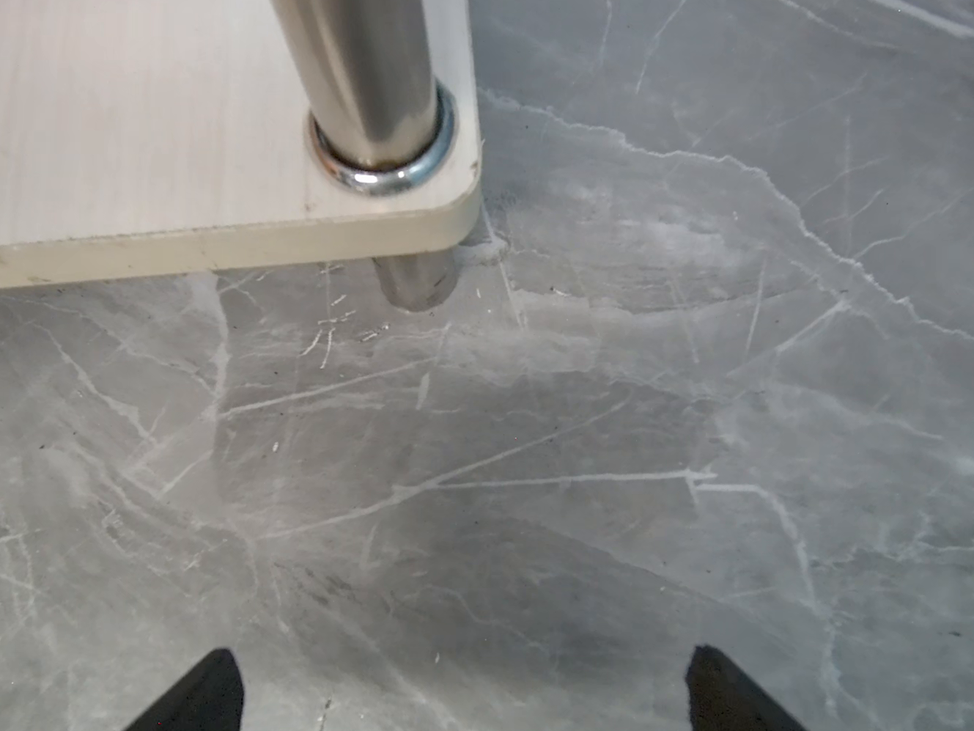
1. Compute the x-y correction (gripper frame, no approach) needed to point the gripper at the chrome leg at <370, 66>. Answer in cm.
left by 1.3 centimetres and up by 9.5 centimetres
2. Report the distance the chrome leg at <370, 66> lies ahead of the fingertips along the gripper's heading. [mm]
31 millimetres
